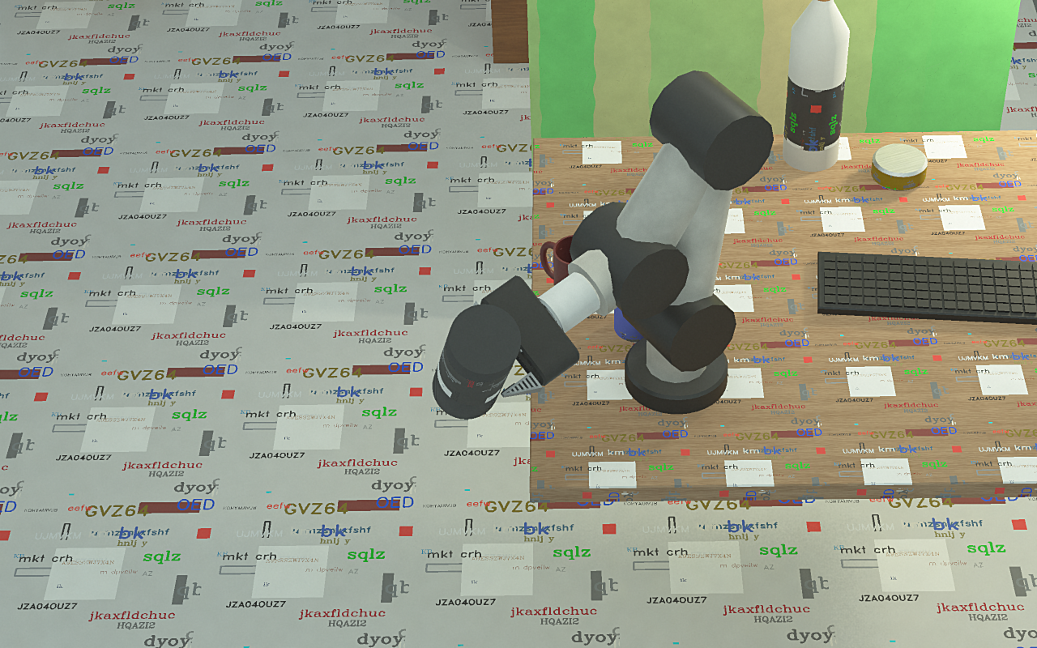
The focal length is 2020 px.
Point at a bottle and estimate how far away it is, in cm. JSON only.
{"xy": [475, 360], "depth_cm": 243.2}
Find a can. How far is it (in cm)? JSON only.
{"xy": [898, 167], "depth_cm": 313.0}
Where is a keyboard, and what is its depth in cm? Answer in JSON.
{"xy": [927, 287], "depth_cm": 294.0}
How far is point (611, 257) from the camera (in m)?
2.61
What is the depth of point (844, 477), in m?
2.68
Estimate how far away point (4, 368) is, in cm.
385.7
